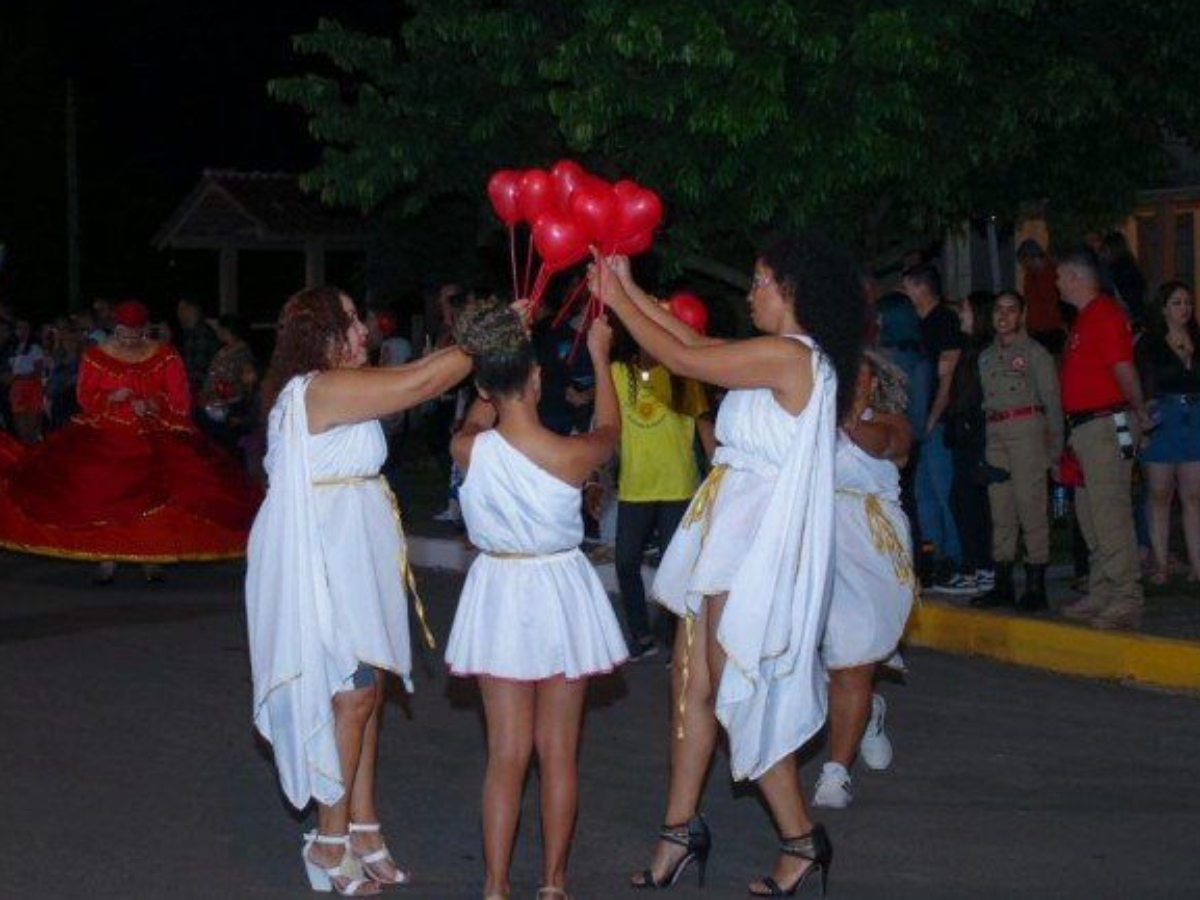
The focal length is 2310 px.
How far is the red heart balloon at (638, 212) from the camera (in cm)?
678.9
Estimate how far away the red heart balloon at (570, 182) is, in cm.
685.5
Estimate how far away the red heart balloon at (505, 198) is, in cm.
706.4
